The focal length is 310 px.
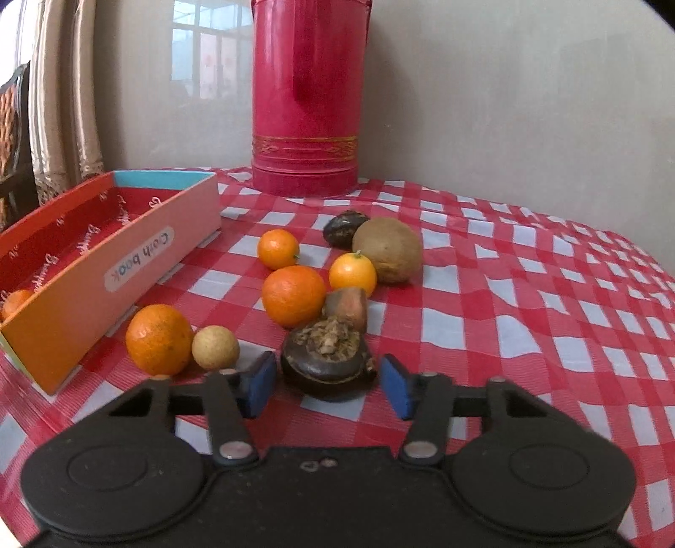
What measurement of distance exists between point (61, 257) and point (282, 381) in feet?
0.940

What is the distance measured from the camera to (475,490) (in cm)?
4.2

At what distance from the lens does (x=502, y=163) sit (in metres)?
0.417

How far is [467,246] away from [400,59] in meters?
0.315

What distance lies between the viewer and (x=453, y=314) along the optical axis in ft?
0.690

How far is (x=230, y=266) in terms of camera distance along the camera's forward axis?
248mm

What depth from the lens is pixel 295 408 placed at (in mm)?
147

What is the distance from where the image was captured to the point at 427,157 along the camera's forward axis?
44.7cm

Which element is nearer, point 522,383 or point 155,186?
point 522,383

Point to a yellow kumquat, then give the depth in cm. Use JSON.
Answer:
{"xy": [352, 273], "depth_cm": 20.0}

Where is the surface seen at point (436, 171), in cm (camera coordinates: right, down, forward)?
(16.9, -18.1, 45.5)

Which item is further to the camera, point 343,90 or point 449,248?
point 343,90

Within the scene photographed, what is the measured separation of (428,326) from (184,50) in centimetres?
62.1

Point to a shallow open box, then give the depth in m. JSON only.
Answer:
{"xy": [63, 304], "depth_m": 0.133}

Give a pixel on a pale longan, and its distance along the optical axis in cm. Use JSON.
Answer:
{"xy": [215, 348], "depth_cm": 14.6}

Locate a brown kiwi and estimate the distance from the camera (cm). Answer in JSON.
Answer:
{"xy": [386, 250], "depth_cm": 21.7}

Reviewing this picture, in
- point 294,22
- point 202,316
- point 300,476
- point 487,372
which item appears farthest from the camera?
point 294,22

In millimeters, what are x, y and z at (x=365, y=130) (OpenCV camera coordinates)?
(57, -244, 447)

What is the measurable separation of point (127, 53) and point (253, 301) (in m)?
0.682

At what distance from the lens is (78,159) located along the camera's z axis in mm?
509

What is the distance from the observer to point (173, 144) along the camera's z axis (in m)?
0.534
